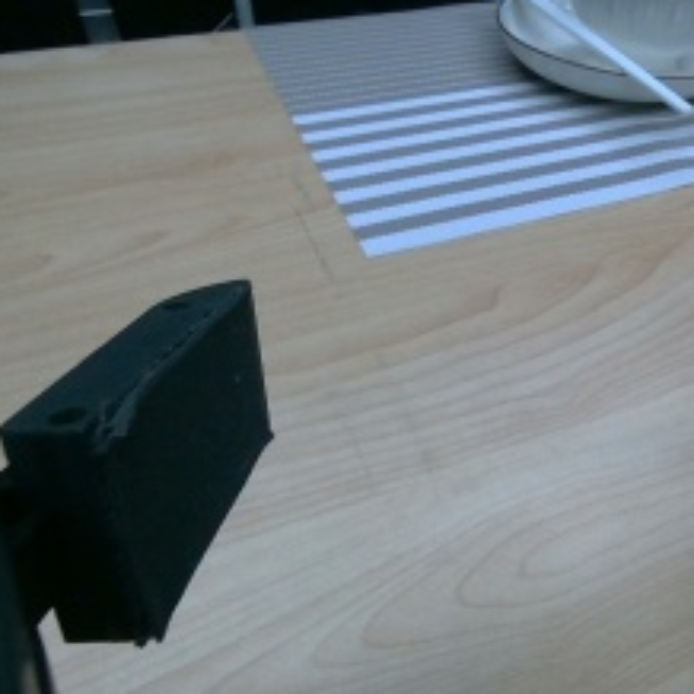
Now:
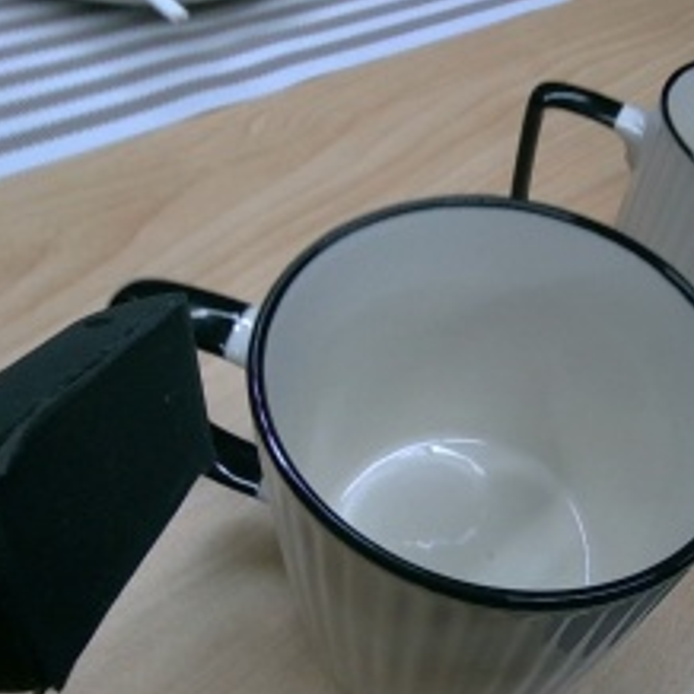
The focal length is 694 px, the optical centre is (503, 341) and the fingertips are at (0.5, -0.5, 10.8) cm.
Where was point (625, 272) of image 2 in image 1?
out of view
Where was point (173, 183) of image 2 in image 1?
[673, 234]
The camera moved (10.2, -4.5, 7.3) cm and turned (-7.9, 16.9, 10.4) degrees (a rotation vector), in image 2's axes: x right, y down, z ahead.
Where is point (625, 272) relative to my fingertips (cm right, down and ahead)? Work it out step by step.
Match in image 1: out of view, so can't triangulate
Depth ≈ 14.9 cm
Right of the camera = (x − centre x) × depth / focal length = (625 − 503) × 14.9 / 694 = 2.6 cm
Down from the camera = (y − centre y) × depth / focal length = (272 − 341) × 14.9 / 694 = -1.5 cm
Offset = (right, down, depth) − fingertips = (2.6, -1.5, 14.9) − (0.5, -0.5, 10.8) = (2.1, -1.0, 4.1) cm
Between the fingers? no
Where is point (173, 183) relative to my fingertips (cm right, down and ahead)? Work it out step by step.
Match in image 1: (673, 234)
Lens distortion: small
With the camera's turn undone = (673, 234) rotated by (7.9, -16.9, -10.4) degrees = (437, 126)
Shift in x = 437 − 173 = 264 px
Pixels from centre = 437 − 503 = -66 px
Depth = (focal length × move right − pixels from centre × move ahead) / shift = (694 × 10.2 − (-66) × 7.3) / 264 = (7078.8 − (-481.8)) / 264 = 7560.6 / 264 = 28.6 cm
Right of the camera = (x − centre x) × depth / focal length = (173 − 503) × 28.6 / 694 = -13.6 cm
Down from the camera = (y − centre y) × depth / focal length = (183 − 341) × 28.6 / 694 = -6.5 cm
Offset = (right, down, depth) − fingertips = (-13.6, -6.5, 28.6) − (0.5, -0.5, 10.8) = (-14.1, -6.0, 17.8) cm
Between the fingers? no
